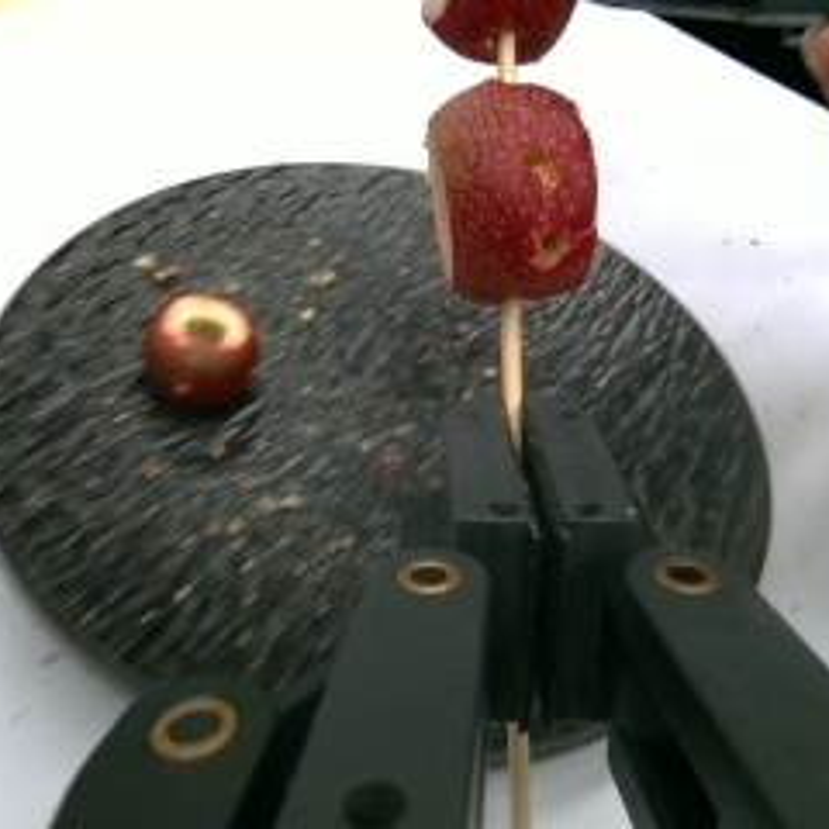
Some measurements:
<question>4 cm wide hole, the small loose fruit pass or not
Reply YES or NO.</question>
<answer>YES</answer>
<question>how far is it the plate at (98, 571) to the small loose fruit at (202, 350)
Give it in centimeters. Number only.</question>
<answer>6.2</answer>
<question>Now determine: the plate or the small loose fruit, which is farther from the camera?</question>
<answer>small loose fruit</answer>
